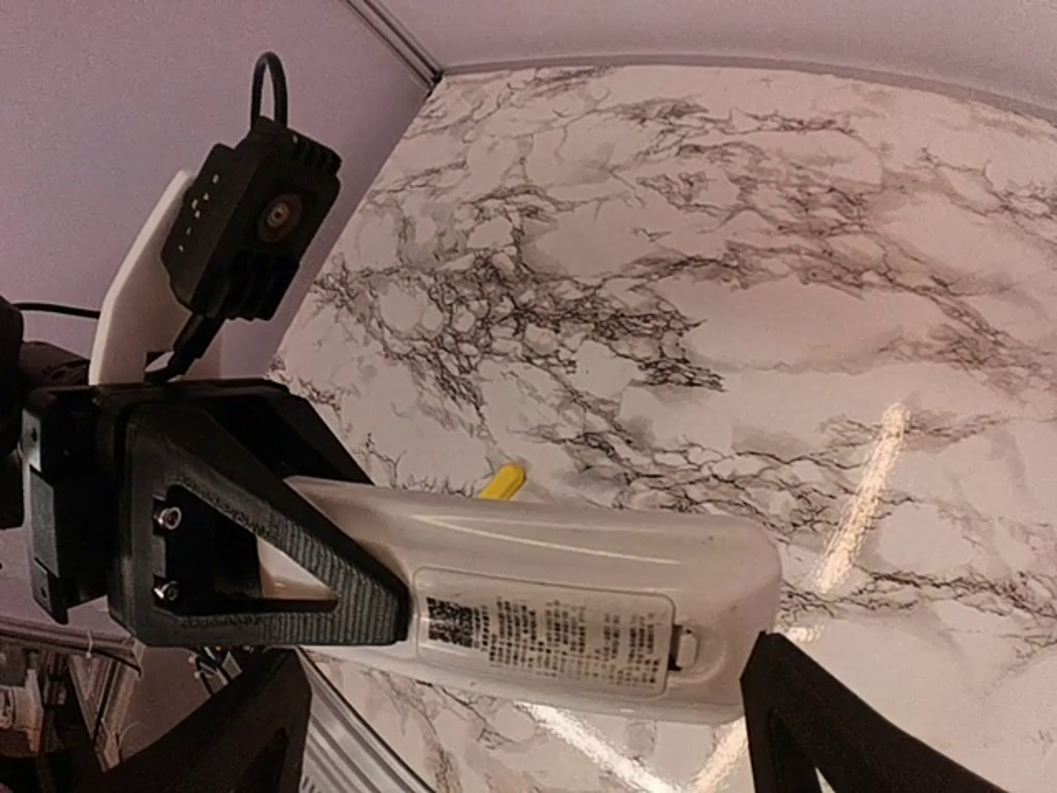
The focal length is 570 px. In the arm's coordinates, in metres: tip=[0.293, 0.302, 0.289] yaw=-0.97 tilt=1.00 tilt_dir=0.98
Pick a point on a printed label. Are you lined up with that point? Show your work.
Printed label: at (597, 640)
Where the gripper would land if lowered straight down: (572, 671)
Offset right in the picture ~ 0.006 m
Offset up in the picture ~ 0.007 m
Picture right, in the arm's axes = (cos(yaw), sin(yaw)) = (cos(-0.97), sin(-0.97)) = (0.565, -0.825)
Picture up, in the arm's axes = (-sin(yaw), cos(yaw)) = (0.825, 0.565)
Move = offset right * picture right + offset up * picture up = 0.006 * (0.565, -0.825) + 0.007 * (0.825, 0.565) = (0.009, -0.001) m
Goal = tip + move = (0.293, 0.302) + (0.009, -0.001) = (0.302, 0.301) m
Length of the move = sqrt(0.009**2 + (-0.001)**2) = 0.009 m
Lined up (within 0.02 m)? 0.009 < 0.02, so yes
